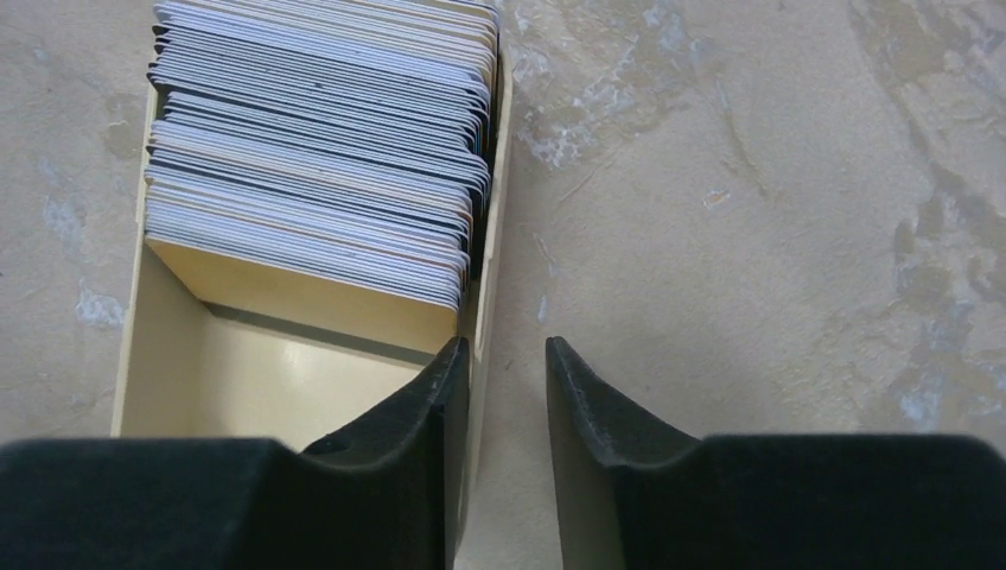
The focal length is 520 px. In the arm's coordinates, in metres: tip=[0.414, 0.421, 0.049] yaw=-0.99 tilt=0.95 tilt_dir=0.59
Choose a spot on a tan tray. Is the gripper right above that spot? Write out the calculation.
Tan tray: pixel (221, 377)
Spot straight below the gripper: (508, 341)
Offset right in the picture ~ -0.103 m
Offset up in the picture ~ -0.014 m
Picture right, in the arm's axes = (cos(yaw), sin(yaw)) = (cos(-0.99), sin(-0.99)) = (0.549, -0.836)
Picture up, in the arm's axes = (-sin(yaw), cos(yaw)) = (0.836, 0.549)
Move = offset right * picture right + offset up * picture up = -0.103 * (0.549, -0.836) + (-0.014) * (0.836, 0.549) = (-0.068, 0.078) m
Target = tip + move = (0.414, 0.421) + (-0.068, 0.078) = (0.346, 0.499) m
Length of the move = sqrt((-0.068)**2 + 0.078**2) = 0.103 m
Lined up (within 0.02 m)? 0.103 >= 0.02, so no
